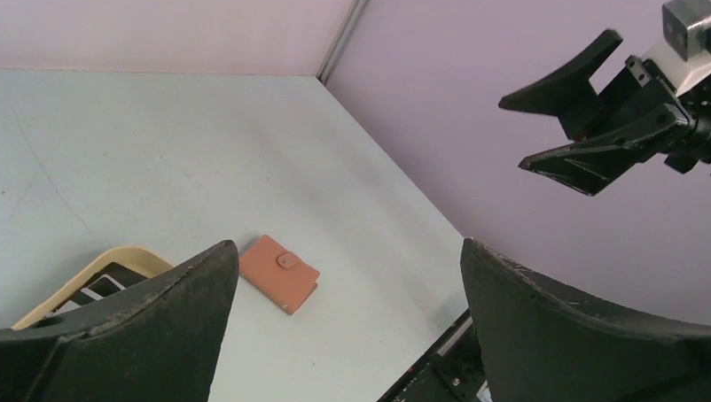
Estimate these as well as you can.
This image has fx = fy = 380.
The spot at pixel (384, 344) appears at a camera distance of 22.4in.
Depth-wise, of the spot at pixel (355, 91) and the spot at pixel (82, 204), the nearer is the spot at pixel (82, 204).
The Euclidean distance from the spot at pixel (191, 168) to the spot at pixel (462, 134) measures 23.2in.
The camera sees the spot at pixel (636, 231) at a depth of 28.2in.
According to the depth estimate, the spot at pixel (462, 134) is 34.9in from the camera.
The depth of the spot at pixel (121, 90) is 25.7in.
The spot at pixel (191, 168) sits 24.2in from the camera.
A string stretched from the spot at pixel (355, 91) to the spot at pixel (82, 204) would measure 28.8in.
